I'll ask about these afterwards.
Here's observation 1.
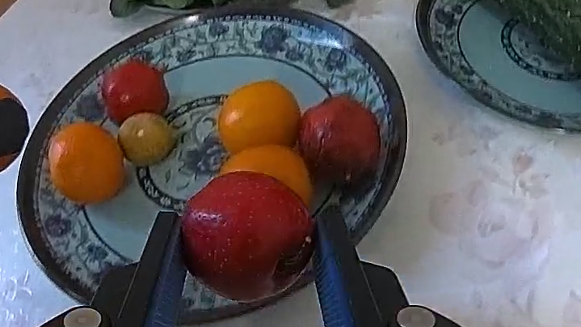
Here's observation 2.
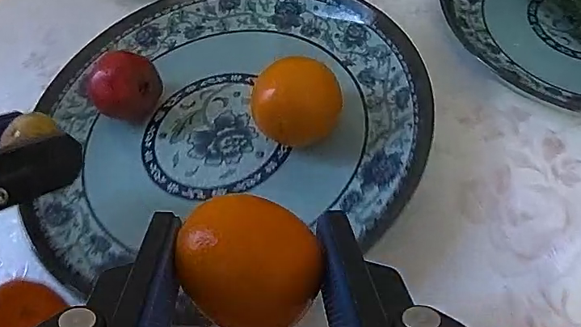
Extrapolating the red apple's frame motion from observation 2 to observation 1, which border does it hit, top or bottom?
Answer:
bottom
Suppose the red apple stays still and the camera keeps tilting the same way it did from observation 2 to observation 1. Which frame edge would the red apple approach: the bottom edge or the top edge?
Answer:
the bottom edge
